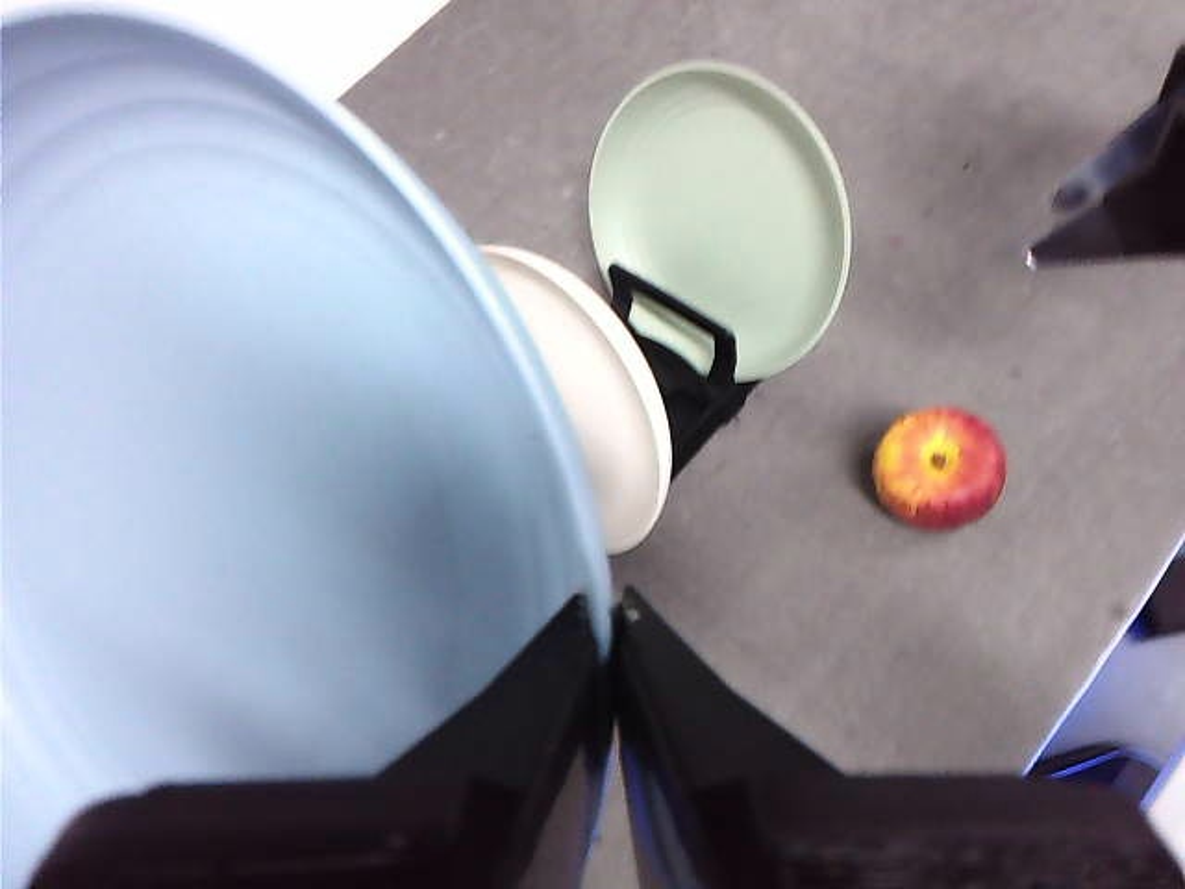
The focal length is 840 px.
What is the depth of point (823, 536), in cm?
53.8
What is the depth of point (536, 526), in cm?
14.8
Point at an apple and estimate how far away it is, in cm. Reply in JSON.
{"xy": [939, 458], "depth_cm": 48.2}
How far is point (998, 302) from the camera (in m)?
0.587
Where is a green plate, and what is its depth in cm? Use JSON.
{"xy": [717, 199], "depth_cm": 54.7}
